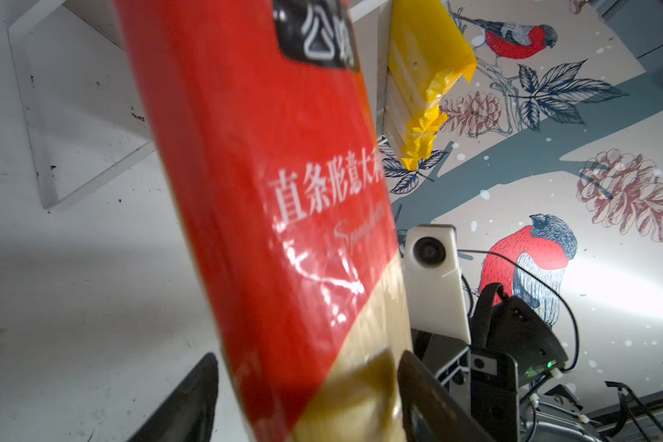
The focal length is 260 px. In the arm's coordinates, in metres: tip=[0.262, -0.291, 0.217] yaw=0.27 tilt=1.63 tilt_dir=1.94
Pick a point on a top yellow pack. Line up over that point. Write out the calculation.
Top yellow pack: pixel (431, 53)
Going straight down, the gripper lands: below the picture
Error right in the picture ≈ -0.055 m
Error up in the picture ≈ 0.135 m
Picture right, in the arm's axes = (cos(yaw), sin(yaw)) = (cos(0.27), sin(0.27)) = (0.964, 0.267)
Picture up, in the arm's axes = (-sin(yaw), cos(yaw)) = (-0.267, 0.964)
Move = error right × picture right + error up × picture up = -0.055 × (0.964, 0.267) + 0.135 × (-0.267, 0.964) = (-0.089, 0.115) m
Target = tip + move = (0.262, -0.291) + (-0.089, 0.115) = (0.173, -0.176) m
Distance to move = √((-0.089)² + 0.115²) = 0.145 m
Already lined up (within 0.02 m)? 0.145 ≥ 0.02, so no
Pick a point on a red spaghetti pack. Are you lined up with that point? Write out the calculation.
Red spaghetti pack: pixel (245, 64)
Going straight down, the gripper lands: below the picture
Error right in the picture ≈ -0.084 m
Error up in the picture ≈ -0.006 m (measured in the arm's xy plane; from this camera angle, the point appears above the landing spot)
Picture right, in the arm's axes = (cos(yaw), sin(yaw)) = (cos(0.27), sin(0.27)) = (0.964, 0.267)
Picture up, in the arm's axes = (-sin(yaw), cos(yaw)) = (-0.267, 0.964)
Move = error right × picture right + error up × picture up = -0.084 × (0.964, 0.267) + (-0.006) × (-0.267, 0.964) = (-0.079, -0.028) m
Target = tip + move = (0.262, -0.291) + (-0.079, -0.028) = (0.183, -0.319) m
Distance to move = √((-0.079)² + (-0.028)²) = 0.084 m
Lined up (within 0.02 m)? 0.084 ≥ 0.02, so no
